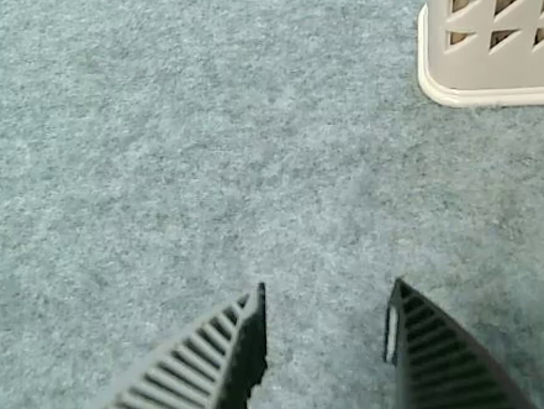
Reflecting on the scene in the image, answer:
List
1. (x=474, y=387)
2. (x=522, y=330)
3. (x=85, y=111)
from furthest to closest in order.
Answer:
(x=85, y=111)
(x=522, y=330)
(x=474, y=387)

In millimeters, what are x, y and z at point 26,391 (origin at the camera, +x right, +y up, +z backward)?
(-79, -60, -188)

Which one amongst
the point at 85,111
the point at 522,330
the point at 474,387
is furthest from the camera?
the point at 85,111

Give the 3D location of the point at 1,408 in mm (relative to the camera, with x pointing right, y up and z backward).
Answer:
(-86, -65, -187)

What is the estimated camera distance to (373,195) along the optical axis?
200 millimetres

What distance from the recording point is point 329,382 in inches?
6.90

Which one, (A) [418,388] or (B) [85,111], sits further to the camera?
(B) [85,111]

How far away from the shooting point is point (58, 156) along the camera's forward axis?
22.8 centimetres

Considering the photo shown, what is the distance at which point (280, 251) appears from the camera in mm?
197

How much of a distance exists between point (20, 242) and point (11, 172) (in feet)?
0.109

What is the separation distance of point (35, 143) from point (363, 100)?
0.134 meters

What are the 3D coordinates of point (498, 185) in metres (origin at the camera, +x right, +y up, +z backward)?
(0.078, 0.006, -0.190)

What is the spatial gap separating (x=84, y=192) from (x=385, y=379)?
12.9 centimetres

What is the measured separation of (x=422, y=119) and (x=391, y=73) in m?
0.027

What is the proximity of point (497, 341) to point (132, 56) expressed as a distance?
0.625 feet

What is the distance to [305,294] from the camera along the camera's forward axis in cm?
18.8

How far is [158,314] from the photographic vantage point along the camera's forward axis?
190 millimetres

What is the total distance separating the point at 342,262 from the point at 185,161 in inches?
2.87

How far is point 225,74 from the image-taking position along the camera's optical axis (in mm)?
238

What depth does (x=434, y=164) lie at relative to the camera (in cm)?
20.1

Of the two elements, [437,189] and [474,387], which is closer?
[474,387]

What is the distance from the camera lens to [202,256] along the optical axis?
0.657 feet

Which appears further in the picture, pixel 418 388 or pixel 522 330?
pixel 522 330
